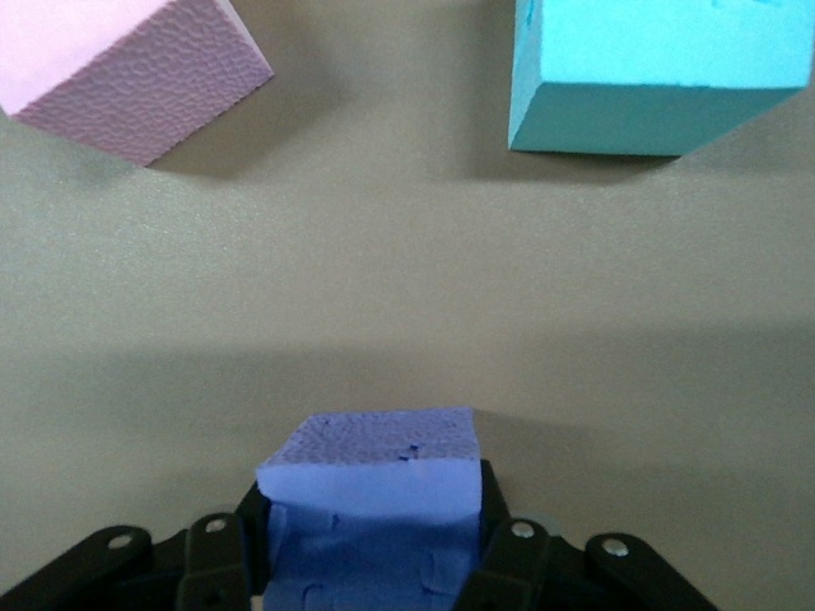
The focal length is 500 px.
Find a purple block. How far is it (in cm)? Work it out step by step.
Position in the image: (375, 490)
Edge pixels: (272, 517), (479, 507)
Size in pixels = √((479 − 272)² + (517 − 507)²) = 207 px
Actual size ≈ 5.3 cm
Distance from the camera = focal length × actual size ÷ size in pixels = 500 × 5.3 ÷ 207 = 12.8 cm
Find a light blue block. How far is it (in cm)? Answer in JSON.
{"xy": [618, 77], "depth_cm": 11.3}
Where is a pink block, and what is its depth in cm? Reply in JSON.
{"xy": [122, 77], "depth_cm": 13.2}
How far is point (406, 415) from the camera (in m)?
0.174
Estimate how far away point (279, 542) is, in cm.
12.5
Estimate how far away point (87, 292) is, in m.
0.186
